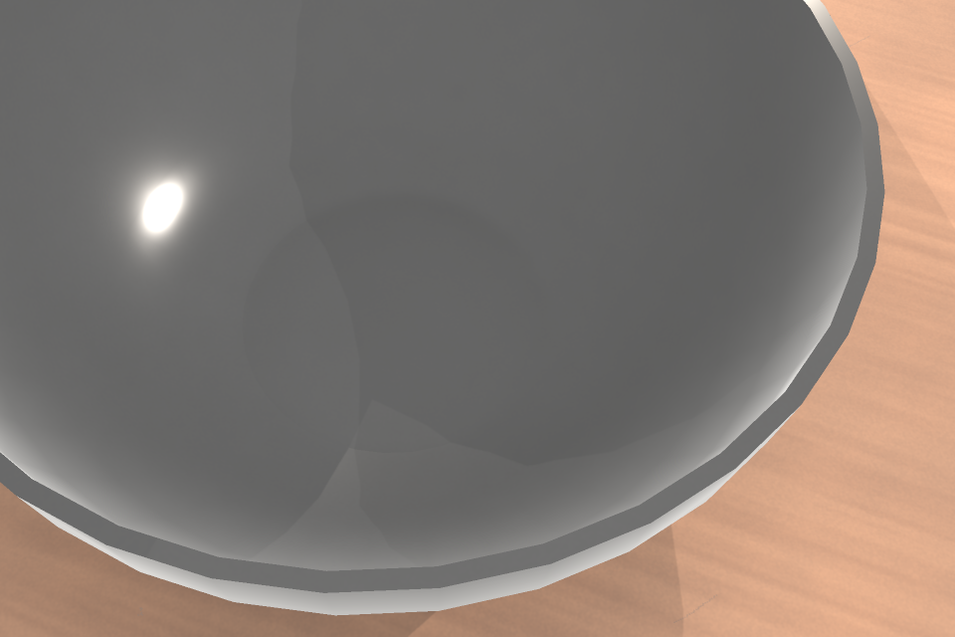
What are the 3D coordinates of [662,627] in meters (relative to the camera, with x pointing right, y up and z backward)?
(0.037, -0.062, -0.214)

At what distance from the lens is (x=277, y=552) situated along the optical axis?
0.193 m

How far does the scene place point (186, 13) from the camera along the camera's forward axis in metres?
0.247

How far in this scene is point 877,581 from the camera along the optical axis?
220 millimetres

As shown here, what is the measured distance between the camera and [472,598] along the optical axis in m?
0.153

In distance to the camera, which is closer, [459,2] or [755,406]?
[755,406]

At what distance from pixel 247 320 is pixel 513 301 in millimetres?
61

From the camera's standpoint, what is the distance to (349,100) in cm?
26.7

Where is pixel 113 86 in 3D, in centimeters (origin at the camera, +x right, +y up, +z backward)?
(-8.1, 5.2, -23.9)

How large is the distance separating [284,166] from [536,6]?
73 millimetres

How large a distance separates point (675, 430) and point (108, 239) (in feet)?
0.423

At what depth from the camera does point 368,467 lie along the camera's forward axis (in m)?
0.225

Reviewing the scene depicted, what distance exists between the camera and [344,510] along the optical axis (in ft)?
0.706

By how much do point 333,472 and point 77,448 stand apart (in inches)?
2.06

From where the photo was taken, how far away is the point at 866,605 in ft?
0.712

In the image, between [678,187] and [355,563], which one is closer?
[355,563]

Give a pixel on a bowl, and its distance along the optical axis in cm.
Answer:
(414, 279), 25.2 cm

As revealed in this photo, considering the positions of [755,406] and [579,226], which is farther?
[579,226]
